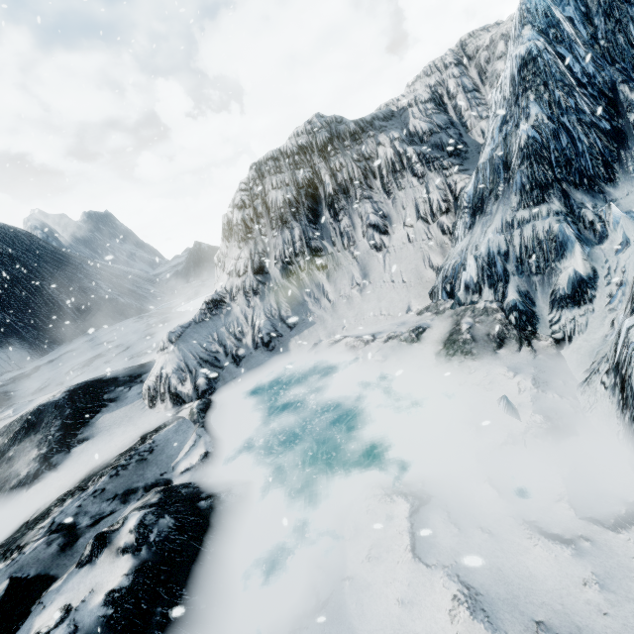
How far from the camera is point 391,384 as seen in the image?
15.8 feet

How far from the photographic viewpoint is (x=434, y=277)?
7062 millimetres

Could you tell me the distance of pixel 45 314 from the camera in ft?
70.4

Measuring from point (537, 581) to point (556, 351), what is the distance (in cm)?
279

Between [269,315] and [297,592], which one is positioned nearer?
[297,592]

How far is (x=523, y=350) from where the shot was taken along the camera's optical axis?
412cm

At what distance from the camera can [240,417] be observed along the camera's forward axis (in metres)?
5.50

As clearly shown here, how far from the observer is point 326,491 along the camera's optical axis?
3570 mm

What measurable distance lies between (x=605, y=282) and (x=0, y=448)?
11.6 metres

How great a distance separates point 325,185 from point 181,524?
857cm

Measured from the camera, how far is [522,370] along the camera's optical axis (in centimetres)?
385

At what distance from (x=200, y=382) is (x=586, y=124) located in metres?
8.59

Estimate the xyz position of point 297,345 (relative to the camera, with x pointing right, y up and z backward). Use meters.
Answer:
(-0.43, -0.63, -7.12)

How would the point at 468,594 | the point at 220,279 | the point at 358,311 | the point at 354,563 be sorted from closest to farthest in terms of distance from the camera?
1. the point at 468,594
2. the point at 354,563
3. the point at 358,311
4. the point at 220,279

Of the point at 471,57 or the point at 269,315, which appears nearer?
the point at 269,315

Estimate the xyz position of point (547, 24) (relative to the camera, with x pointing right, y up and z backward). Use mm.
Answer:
(4850, 6165, -6676)

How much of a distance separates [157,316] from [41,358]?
7.63 m

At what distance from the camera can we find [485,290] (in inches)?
196

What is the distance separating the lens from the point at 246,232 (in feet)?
31.0

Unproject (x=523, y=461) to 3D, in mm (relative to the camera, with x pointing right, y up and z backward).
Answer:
(1948, -1360, -2990)

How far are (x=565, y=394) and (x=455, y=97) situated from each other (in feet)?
33.0

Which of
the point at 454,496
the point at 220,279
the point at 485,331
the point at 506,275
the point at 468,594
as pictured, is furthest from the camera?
the point at 220,279

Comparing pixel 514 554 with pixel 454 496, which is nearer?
pixel 514 554
